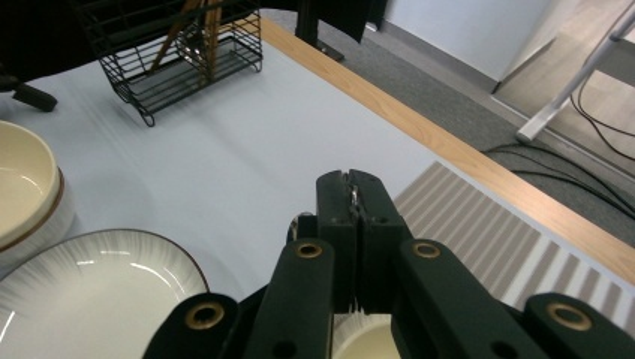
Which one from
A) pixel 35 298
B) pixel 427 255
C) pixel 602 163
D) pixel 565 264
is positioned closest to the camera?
pixel 427 255

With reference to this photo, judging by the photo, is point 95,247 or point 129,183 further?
point 129,183

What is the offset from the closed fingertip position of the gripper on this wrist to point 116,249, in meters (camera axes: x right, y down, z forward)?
(-0.192, 0.056, 0.183)

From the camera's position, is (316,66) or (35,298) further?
(316,66)

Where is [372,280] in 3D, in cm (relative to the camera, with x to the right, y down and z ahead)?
(1.4, 2.5, 8.1)

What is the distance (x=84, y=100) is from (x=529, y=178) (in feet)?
4.924

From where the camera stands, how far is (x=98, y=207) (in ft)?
1.147

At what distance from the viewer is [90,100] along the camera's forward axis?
446 millimetres

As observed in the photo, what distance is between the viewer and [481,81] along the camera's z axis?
5.447 feet

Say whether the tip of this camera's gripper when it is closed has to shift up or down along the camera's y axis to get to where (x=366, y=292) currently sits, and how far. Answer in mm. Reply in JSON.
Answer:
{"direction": "down", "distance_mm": 20}

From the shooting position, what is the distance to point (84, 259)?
0.945 feet

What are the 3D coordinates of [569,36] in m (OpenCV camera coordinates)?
(1.686, -0.949, 2.137)

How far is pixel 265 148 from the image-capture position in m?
0.425

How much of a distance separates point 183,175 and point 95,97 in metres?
0.198

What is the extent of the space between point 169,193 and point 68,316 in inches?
5.74

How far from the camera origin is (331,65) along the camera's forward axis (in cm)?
59.2

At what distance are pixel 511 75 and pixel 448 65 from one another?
1.114 ft

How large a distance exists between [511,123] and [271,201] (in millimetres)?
1562

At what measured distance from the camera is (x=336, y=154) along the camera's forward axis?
431 millimetres

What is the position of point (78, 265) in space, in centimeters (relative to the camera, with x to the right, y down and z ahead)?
(-21.1, 7.7, 28.6)

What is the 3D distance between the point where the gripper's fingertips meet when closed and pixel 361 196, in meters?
0.020

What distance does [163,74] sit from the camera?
492 millimetres

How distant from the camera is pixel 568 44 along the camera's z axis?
82.18 inches

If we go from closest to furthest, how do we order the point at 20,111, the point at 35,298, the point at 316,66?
the point at 35,298 → the point at 20,111 → the point at 316,66

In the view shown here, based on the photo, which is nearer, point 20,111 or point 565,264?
point 565,264

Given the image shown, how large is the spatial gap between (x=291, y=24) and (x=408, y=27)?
67.7 cm

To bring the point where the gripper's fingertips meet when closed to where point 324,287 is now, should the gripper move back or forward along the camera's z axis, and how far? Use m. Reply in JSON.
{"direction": "back", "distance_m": 0.051}
